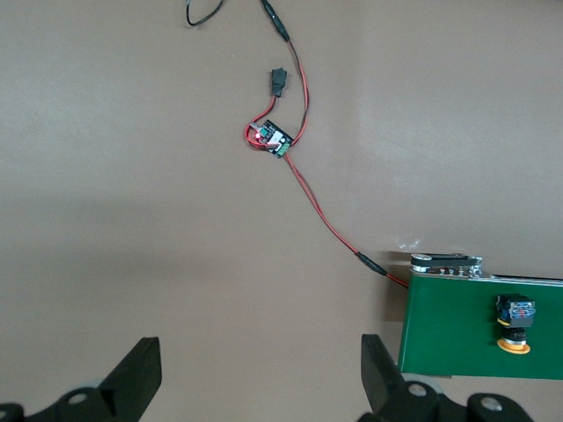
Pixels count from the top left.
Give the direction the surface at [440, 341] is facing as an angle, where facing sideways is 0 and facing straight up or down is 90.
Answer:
~87°
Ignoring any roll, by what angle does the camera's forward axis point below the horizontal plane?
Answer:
~82°
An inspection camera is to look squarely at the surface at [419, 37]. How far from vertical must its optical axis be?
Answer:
~0°
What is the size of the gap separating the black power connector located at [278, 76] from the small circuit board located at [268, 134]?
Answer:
~3.5 centimetres
